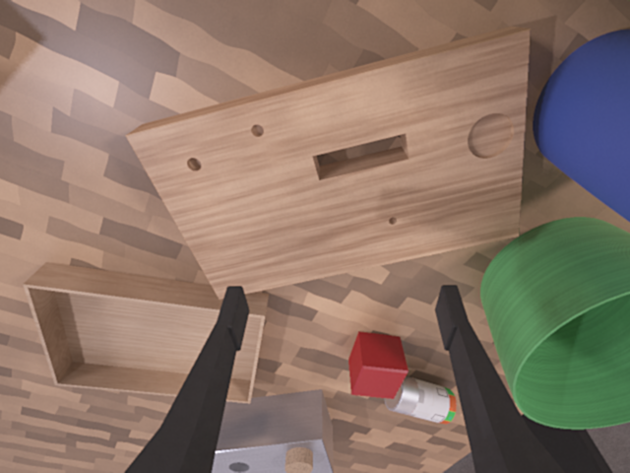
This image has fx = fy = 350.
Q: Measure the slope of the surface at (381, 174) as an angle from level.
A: approximately 0°
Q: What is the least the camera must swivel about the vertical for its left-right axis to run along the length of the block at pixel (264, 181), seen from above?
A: approximately 15°
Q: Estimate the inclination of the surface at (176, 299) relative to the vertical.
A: approximately 1°
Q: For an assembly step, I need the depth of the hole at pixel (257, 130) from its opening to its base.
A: approximately 3 mm
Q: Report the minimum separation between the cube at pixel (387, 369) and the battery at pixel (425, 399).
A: approximately 14 mm
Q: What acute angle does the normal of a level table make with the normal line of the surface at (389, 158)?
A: approximately 90°
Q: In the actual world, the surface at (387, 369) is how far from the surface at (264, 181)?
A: approximately 178 mm
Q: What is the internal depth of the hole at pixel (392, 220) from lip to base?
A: approximately 3 mm
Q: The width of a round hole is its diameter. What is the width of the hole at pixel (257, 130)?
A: approximately 7 mm
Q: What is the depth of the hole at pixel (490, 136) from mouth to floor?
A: approximately 4 mm
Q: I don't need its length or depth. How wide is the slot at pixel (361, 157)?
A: approximately 15 mm
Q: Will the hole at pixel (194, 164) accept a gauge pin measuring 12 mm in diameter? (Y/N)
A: N
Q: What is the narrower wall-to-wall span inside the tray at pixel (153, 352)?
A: approximately 108 mm
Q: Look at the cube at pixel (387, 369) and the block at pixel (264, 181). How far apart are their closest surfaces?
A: approximately 83 mm
